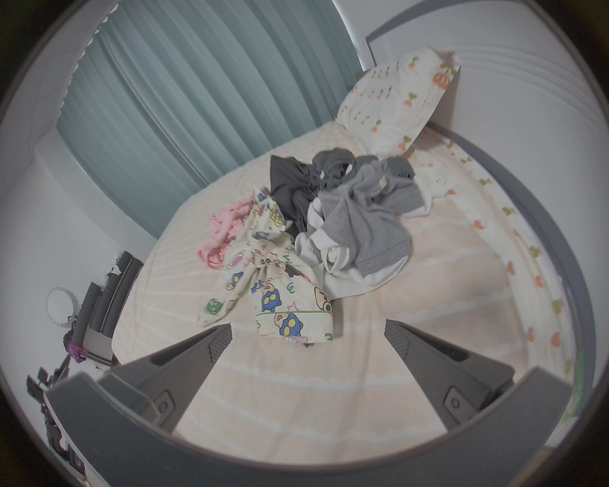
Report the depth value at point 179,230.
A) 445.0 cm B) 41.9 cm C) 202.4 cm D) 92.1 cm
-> D
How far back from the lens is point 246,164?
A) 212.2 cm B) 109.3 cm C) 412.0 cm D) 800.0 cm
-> B
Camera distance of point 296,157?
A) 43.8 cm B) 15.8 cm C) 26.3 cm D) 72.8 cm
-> D
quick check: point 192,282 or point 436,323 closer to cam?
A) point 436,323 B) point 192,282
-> A
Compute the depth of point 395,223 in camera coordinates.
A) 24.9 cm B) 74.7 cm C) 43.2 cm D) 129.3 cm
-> A
